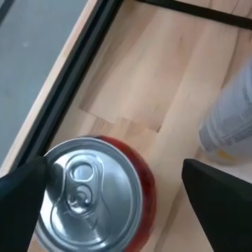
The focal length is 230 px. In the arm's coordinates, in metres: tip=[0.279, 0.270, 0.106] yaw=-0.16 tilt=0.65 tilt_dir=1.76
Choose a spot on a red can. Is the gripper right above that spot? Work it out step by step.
Red can: pixel (97, 192)
Where the gripper would land: (115, 167)
Gap right in the picture ≈ -0.006 m
Gap up in the picture ≈ -0.011 m
Picture right, in the arm's axes = (cos(yaw), sin(yaw)) = (cos(-0.16), sin(-0.16)) = (0.987, -0.159)
Picture up, in the arm's axes = (-sin(yaw), cos(yaw)) = (0.159, 0.987)
Move = gap right × picture right + gap up × picture up = -0.006 × (0.987, -0.159) + (-0.011) × (0.159, 0.987) = (-0.008, -0.010) m
Goal = tip + move = (0.279, 0.270) + (-0.008, -0.010) = (0.271, 0.260) m
Distance to move = √((-0.008)² + (-0.010)²) = 0.013 m
Lined up (within 0.02 m)? 0.013 < 0.02, so yes
